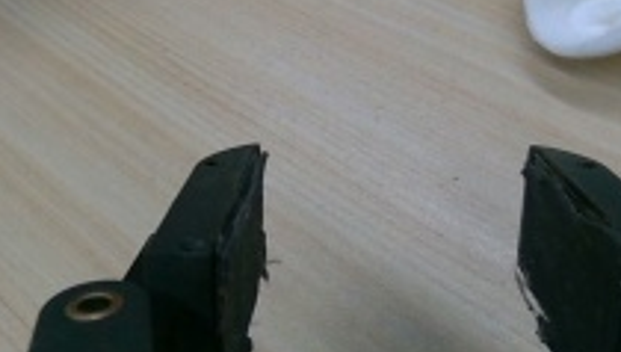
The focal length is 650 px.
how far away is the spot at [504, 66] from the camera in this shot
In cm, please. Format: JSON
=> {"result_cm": 16.3}
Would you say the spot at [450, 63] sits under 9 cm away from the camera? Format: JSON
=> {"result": false}
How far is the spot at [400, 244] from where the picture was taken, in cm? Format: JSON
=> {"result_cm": 14.2}
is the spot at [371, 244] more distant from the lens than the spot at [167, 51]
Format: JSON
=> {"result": false}
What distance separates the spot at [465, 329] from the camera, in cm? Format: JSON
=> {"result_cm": 13.0}
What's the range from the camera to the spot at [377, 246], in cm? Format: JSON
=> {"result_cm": 14.2}
